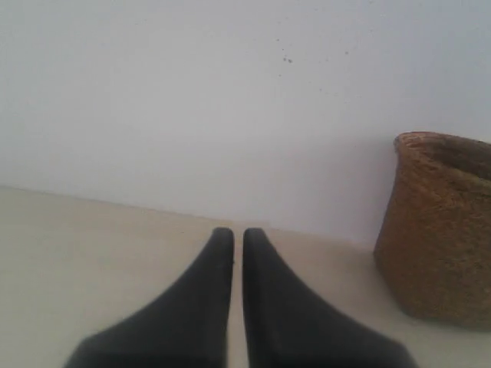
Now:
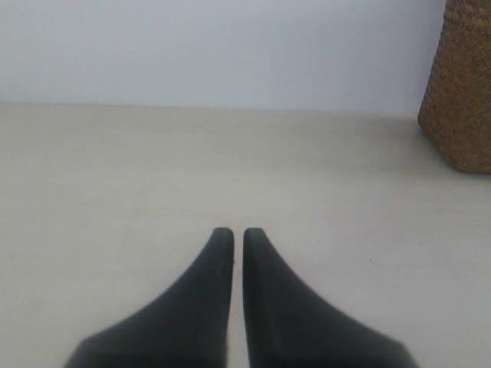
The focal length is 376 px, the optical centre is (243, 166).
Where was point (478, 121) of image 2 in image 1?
[422, 271]
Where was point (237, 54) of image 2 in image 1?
[218, 172]
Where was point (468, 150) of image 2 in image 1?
[414, 296]
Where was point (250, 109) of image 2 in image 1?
[223, 221]
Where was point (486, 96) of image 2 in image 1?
[429, 251]
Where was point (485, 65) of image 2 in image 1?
[427, 225]
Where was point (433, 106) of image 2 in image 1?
[385, 247]
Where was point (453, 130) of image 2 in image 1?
[401, 274]
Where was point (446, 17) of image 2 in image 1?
[397, 177]
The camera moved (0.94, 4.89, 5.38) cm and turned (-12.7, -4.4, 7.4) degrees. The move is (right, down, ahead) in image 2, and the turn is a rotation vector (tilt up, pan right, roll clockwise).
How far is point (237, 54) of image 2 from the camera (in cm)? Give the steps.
In image 1: (218, 172)
Lens distortion: small
Without the rotation = (218, 172) rotated by (12.7, 4.4, -7.4) degrees = (242, 89)
Parallax in y = 89 - 54 = 35 px
Pixels from centre = 89 - 166 = -77 px
Depth = (focal length * move down - pixels from centre * move ahead) / parallax = (376 * 4.89 - (-77) * 5.38) / 35 = (1838.64 - (-414.26)) / 35 = 2252.9 / 35 = 64.4 cm
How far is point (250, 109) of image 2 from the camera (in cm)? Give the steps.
In image 1: (223, 221)
Lens distortion: small
Without the rotation = (223, 221) rotated by (12.7, 4.4, -7.4) degrees = (254, 138)
Parallax in y = 138 - 109 = 29 px
Pixels from centre = 138 - 166 = -28 px
Depth = (focal length * move down - pixels from centre * move ahead) / parallax = (376 * 4.89 - (-28) * 5.38) / 29 = (1838.64 - (-150.64)) / 29 = 1989.28 / 29 = 68.6 cm
